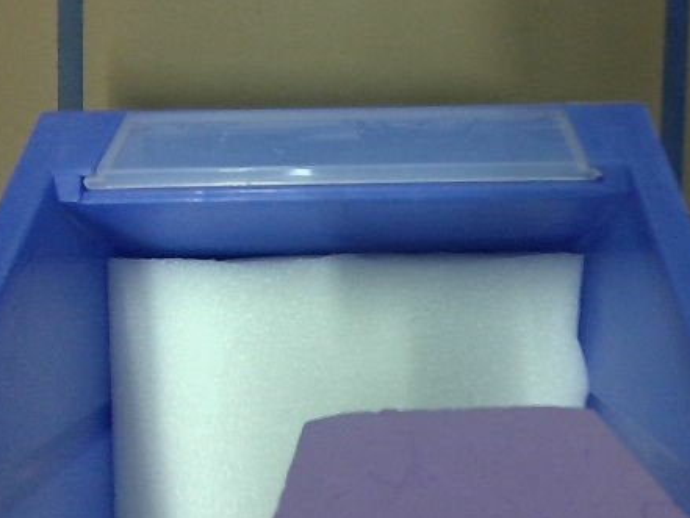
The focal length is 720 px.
Verify: point (413, 55) has smaller depth from the camera than point (58, 338).
Answer:
no
Verify: point (380, 402) has smaller depth from the camera than point (30, 431).
Answer:
no
Verify: point (60, 68) has smaller depth from the camera than point (352, 224).
Answer:
no
Give me the depth of point (319, 244). Say it as you would aloud.
Answer:
twenty-six centimetres
Taking depth into account, what's the distance between point (30, 431) and point (60, 68)? Say it as you would aloud.
Answer:
fifteen centimetres
